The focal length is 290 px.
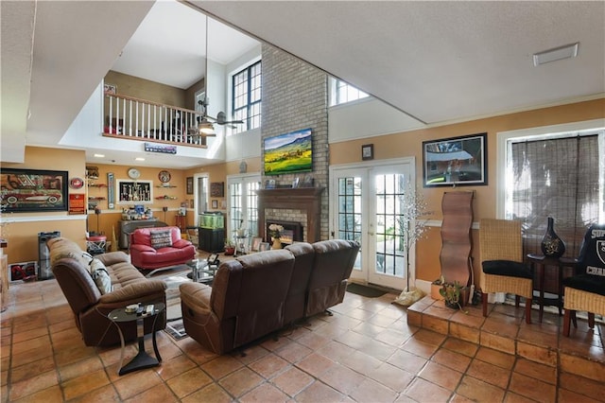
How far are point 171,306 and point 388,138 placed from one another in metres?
4.09

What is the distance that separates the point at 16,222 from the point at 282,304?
5.71 metres

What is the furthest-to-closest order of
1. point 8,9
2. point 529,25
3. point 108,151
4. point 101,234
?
point 101,234 > point 108,151 > point 529,25 > point 8,9

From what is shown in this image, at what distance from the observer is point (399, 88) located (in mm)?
2811

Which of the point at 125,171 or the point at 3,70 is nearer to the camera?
the point at 3,70

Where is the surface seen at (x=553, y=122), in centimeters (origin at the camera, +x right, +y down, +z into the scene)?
(288, -91, 328)

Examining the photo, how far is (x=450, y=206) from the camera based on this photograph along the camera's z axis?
388cm

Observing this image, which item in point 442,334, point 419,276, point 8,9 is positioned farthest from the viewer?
point 419,276

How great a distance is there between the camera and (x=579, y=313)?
322 cm

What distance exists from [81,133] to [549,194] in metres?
7.58

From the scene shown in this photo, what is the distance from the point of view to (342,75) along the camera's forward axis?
8.31ft

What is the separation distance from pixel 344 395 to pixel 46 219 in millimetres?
6445

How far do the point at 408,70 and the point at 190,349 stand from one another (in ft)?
10.8

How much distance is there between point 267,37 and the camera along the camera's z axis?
6.46ft

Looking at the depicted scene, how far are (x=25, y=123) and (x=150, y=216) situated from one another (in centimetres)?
607

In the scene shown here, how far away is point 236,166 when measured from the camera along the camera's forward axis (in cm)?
761

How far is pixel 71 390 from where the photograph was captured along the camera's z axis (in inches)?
88.4

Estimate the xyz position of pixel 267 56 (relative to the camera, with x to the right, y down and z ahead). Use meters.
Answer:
(-0.81, -3.40, 6.69)

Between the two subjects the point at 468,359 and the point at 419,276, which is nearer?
the point at 468,359

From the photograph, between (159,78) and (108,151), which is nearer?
(108,151)

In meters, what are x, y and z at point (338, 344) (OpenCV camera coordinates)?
(0.37, 1.47, 2.92)

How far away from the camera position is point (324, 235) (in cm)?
551

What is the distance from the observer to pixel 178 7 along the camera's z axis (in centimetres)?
559
